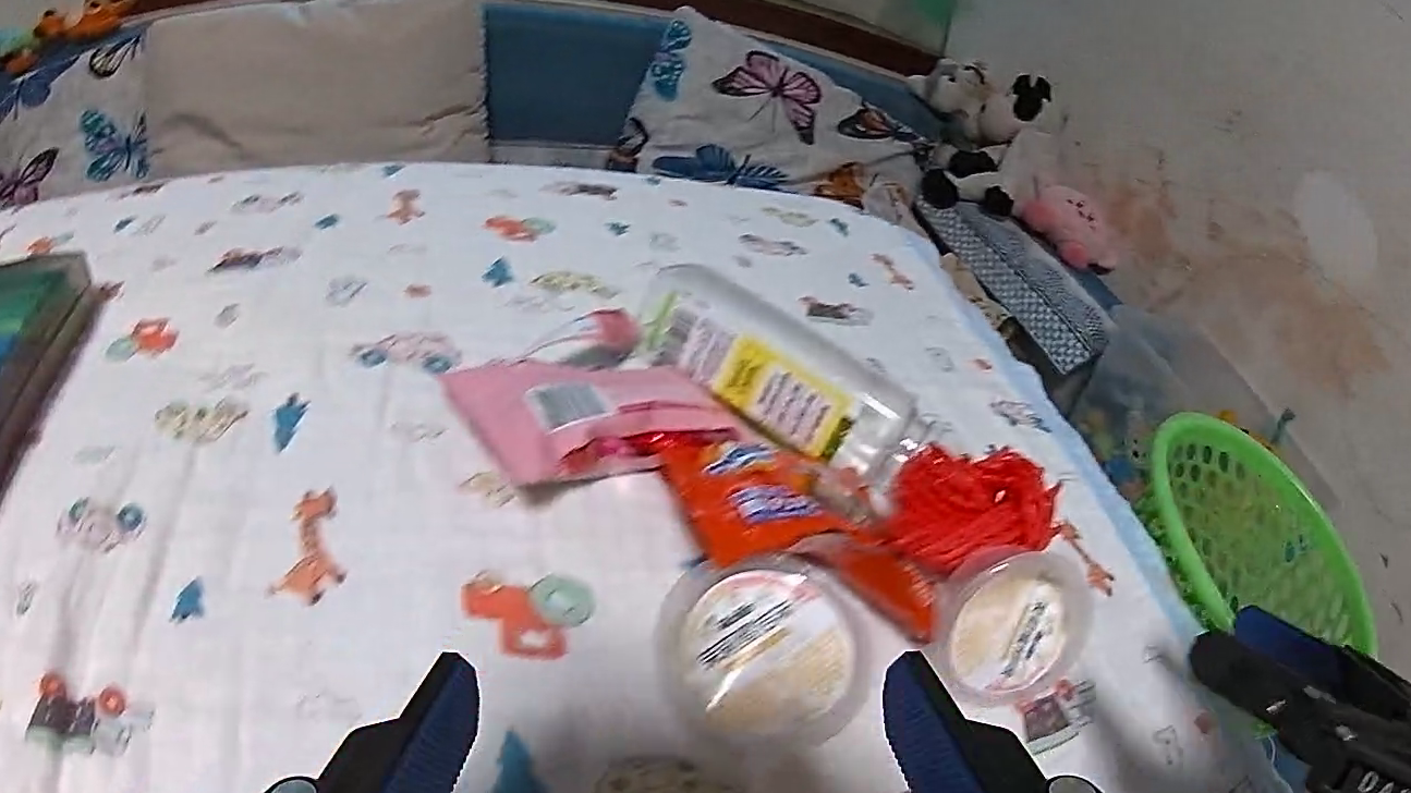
Where would you grab the green basket near (1237, 526), its right or left side, to pull it in toward the middle of the image? Left
Would the green basket near (1237, 526) sit on the right once the photo is rotated through 180 degrees? No
